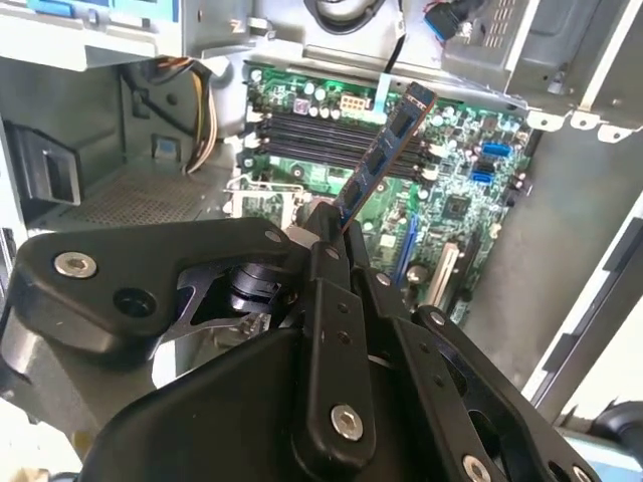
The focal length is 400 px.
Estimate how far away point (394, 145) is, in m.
0.137
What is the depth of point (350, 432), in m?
0.061
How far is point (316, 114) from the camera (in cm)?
32.0
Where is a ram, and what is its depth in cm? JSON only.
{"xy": [387, 150], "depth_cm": 13.9}
